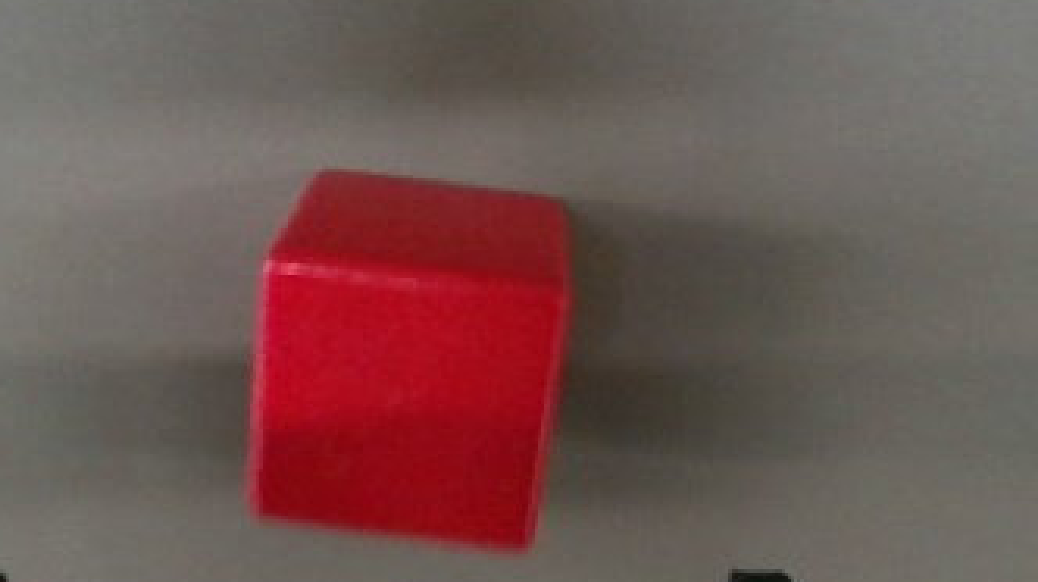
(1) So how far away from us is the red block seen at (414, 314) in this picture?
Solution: 19.6 centimeters
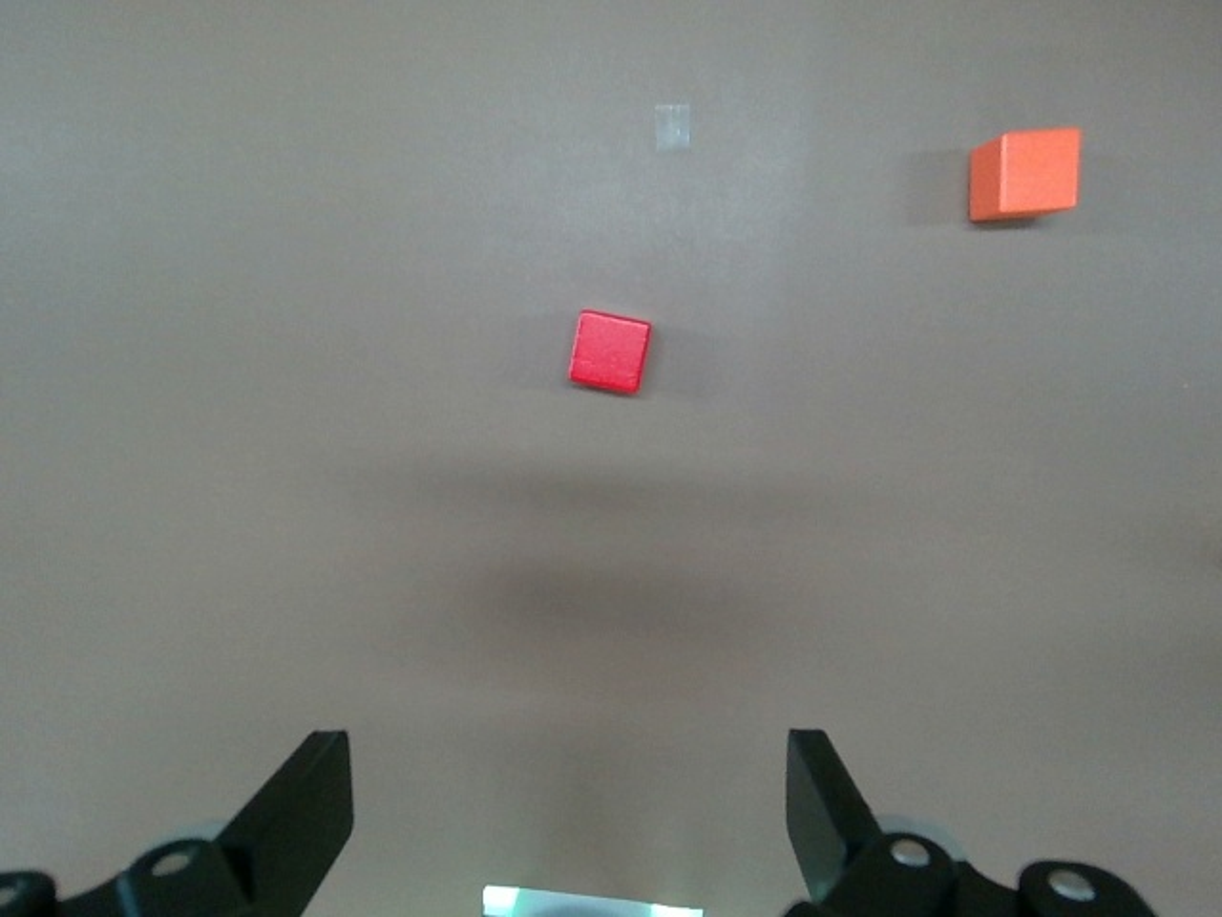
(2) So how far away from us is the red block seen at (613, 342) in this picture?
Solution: 50.5 centimeters
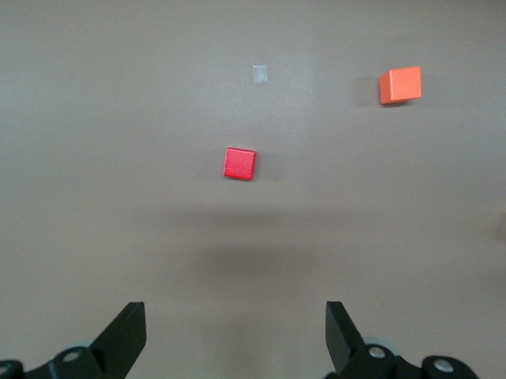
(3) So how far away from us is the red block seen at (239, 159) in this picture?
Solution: 52.2 centimeters
